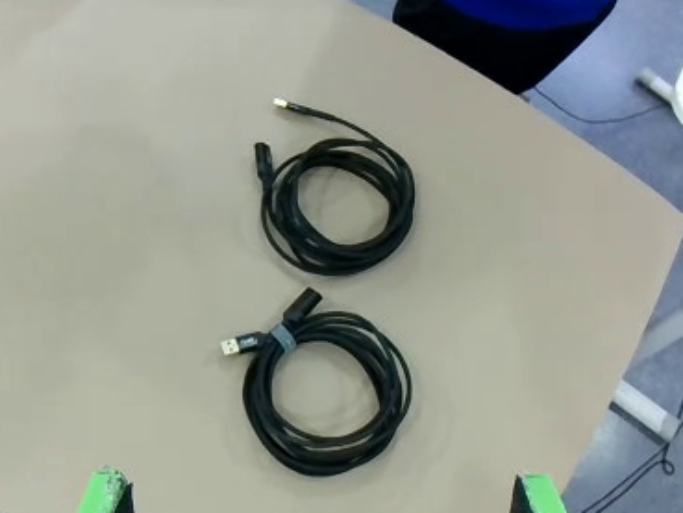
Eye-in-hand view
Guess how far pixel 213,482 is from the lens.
Roughly 476 mm.
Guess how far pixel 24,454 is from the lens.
Roughly 463 mm.
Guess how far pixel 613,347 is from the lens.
Roughly 564 mm.
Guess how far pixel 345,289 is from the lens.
Roughly 555 mm.
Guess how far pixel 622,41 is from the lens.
Roughly 2025 mm.
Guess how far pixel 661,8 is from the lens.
Roughly 2135 mm.
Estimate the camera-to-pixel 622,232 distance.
Roughly 617 mm.
